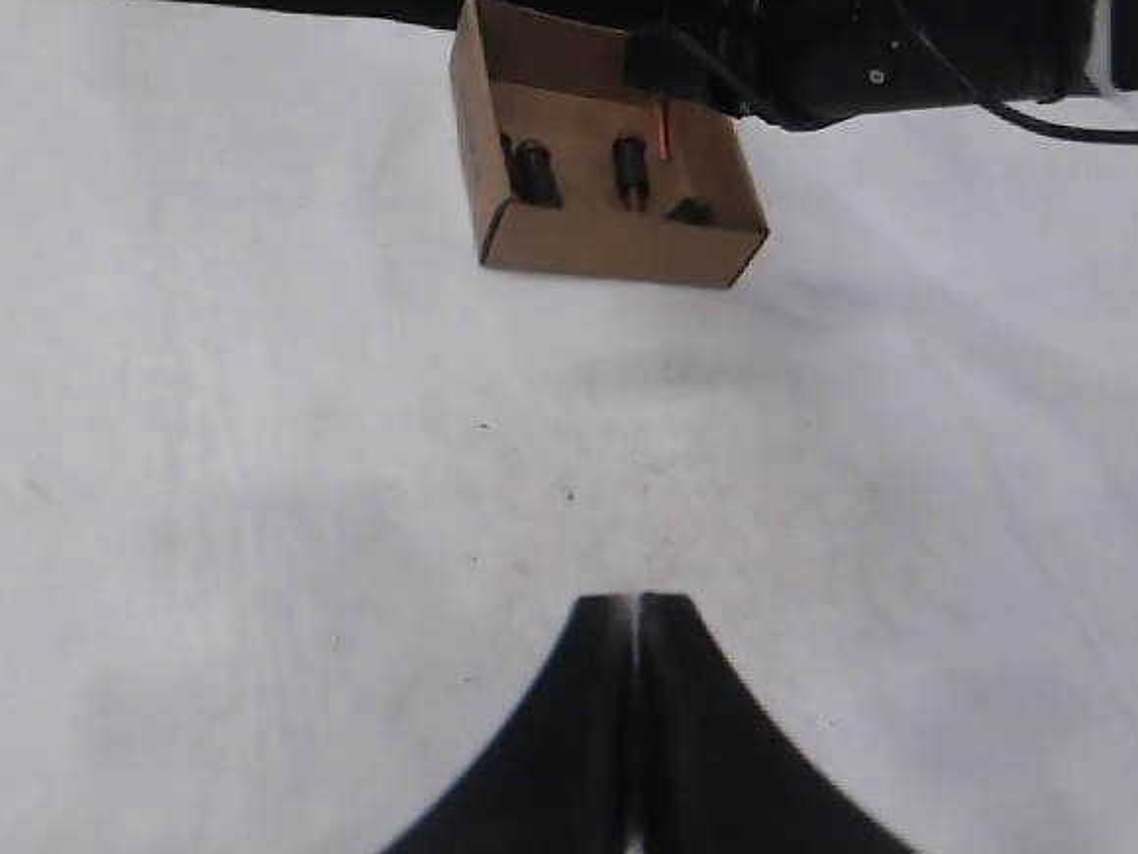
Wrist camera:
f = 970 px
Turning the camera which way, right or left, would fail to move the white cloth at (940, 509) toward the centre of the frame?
left
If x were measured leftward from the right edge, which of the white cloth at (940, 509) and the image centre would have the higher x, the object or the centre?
the centre
